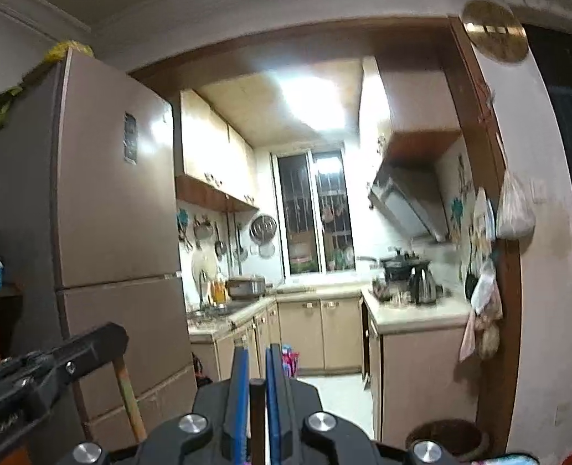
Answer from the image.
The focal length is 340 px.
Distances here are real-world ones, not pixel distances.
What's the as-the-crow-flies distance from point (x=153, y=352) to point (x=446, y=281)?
6.3 feet
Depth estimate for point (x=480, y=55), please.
3.9 feet
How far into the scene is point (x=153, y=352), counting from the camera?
3.3 feet
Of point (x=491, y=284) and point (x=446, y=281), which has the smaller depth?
point (x=491, y=284)
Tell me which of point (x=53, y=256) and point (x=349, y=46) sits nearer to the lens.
point (x=53, y=256)
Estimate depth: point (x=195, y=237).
9.2 feet
